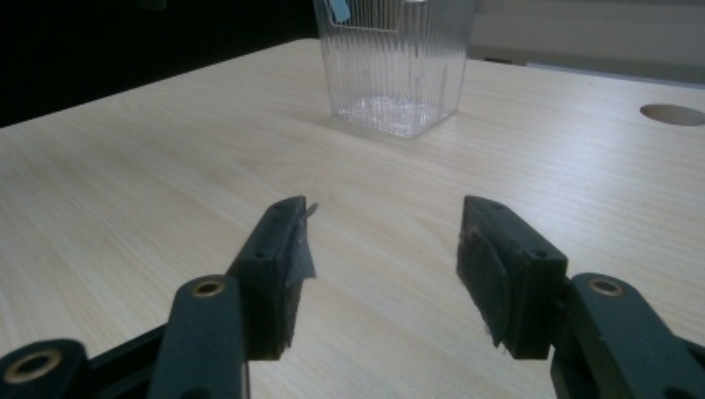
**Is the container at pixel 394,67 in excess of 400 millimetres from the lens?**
No

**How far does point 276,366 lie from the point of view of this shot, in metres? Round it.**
Point 276,366 sits about 0.15 metres away.

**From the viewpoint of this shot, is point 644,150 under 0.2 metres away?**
No

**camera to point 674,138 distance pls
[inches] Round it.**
Close to 11 inches.

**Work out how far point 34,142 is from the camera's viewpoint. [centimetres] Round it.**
It's roughly 35 centimetres from the lens.

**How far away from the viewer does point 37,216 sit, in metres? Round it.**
Somewhere near 0.25 metres.

